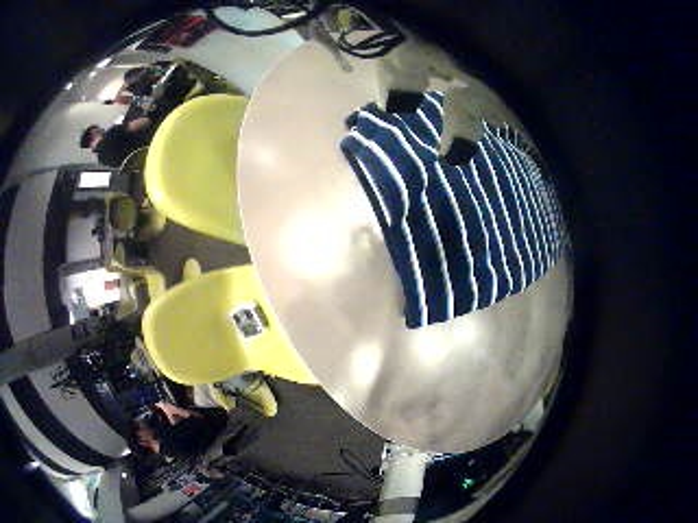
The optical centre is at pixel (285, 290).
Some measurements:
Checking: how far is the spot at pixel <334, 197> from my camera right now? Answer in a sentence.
The range from the camera to the spot at pixel <334, 197> is 0.156 metres.
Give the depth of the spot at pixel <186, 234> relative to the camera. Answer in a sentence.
The range from the camera to the spot at pixel <186, 234> is 1.661 metres.
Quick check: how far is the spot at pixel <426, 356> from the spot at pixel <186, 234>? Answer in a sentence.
The vector from the spot at pixel <426, 356> to the spot at pixel <186, 234> has a length of 2.117 metres.
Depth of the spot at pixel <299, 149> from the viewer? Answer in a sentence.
The photo places the spot at pixel <299, 149> at a depth of 0.159 metres.
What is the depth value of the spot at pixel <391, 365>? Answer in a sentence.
From the viewpoint of this photo, the spot at pixel <391, 365> is 0.156 metres away.
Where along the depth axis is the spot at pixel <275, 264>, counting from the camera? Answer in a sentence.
Relative to the camera, the spot at pixel <275, 264> sits at a depth of 0.211 metres.
